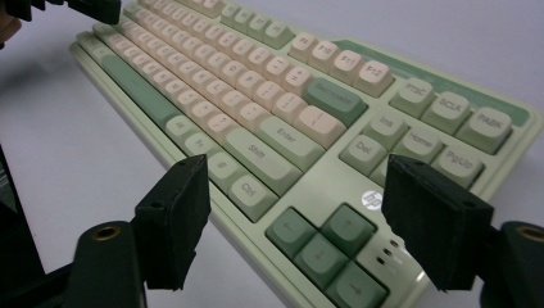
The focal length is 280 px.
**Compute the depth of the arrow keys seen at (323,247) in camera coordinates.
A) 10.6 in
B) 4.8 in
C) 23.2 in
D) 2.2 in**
B) 4.8 in

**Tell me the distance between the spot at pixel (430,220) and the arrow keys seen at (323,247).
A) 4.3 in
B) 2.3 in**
B) 2.3 in

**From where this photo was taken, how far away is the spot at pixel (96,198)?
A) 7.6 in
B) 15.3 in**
A) 7.6 in

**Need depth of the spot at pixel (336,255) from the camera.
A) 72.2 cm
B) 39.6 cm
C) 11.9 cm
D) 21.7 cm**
C) 11.9 cm

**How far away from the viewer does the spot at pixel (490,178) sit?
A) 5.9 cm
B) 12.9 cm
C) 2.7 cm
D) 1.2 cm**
B) 12.9 cm

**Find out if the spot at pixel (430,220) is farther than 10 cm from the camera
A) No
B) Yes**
A) No

